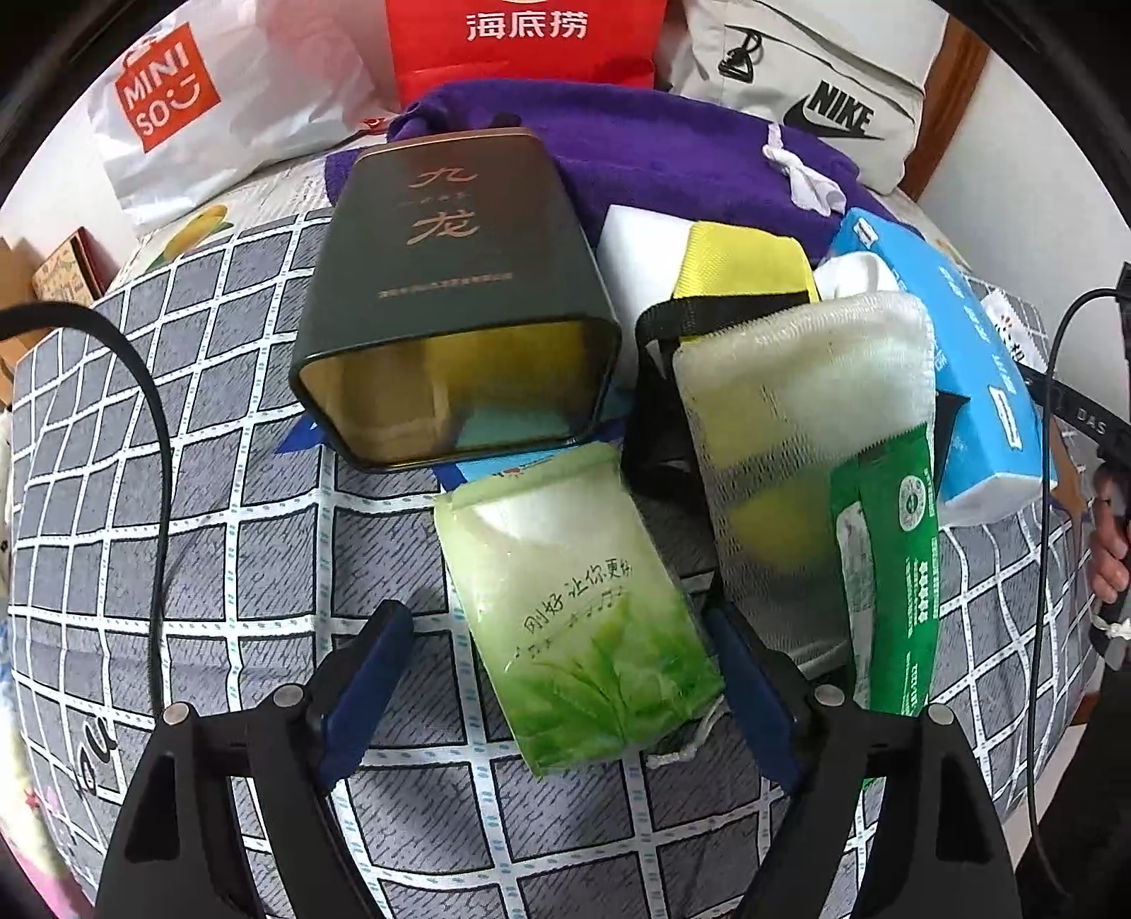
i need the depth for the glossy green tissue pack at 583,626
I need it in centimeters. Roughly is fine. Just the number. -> 9
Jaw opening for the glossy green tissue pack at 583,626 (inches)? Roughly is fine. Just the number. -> 2
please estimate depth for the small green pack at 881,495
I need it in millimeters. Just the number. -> 94
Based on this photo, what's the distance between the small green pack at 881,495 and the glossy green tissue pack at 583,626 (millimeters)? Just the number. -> 88
